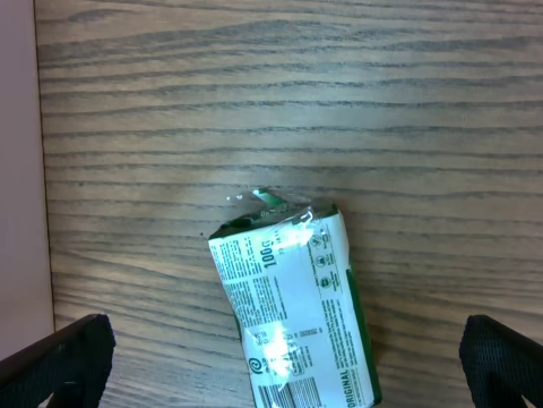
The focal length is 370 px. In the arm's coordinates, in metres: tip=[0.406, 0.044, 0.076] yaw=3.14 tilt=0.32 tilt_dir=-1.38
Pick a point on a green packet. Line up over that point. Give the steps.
Green packet: pixel (278, 248)
Going straight down, the gripper lands at: (290, 274)
Gap right in the picture: about -0.005 m
Gap up in the picture: about 0.010 m
Picture right, in the arm's axes = (cos(yaw), sin(yaw)) = (cos(3.14), sin(3.14)) = (-1.000, 0.002)
Picture up, in the arm's axes = (-sin(yaw), cos(yaw)) = (-0.002, -1.000)
Move = gap right * picture right + gap up * picture up = -0.005 * (-1.000, 0.002) + 0.010 * (-0.002, -1.000) = (0.005, -0.010) m
Target = tip + move = (0.406, 0.044) + (0.005, -0.010) = (0.411, 0.034) m
Length of the move = sqrt(0.005^2 + (-0.010)^2) = 0.011 m
Lined up before the move (within 0.02 m)? 0.011 < 0.02, so yes
